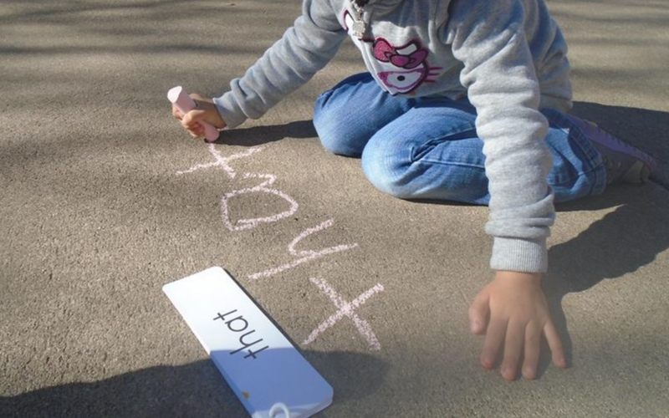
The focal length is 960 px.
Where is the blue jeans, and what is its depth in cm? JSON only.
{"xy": [439, 145], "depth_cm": 126.1}
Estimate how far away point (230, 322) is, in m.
1.080
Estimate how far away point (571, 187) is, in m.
1.268
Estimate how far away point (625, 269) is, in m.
1.180
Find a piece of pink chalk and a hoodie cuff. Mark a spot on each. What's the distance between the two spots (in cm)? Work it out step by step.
Piece of pink chalk: at (189, 106), depth ≈ 139.4 cm
Hoodie cuff: at (519, 255), depth ≈ 107.6 cm
Offset in the image plane ≈ 46.6 cm
Depth offset = 139.4 - 107.6 = 31.8 cm
Total distance = sqrt(offset in the image plane^2 + depth offset^2) = sqrt(46.6^2 + 31.8^2) = 56.4 cm
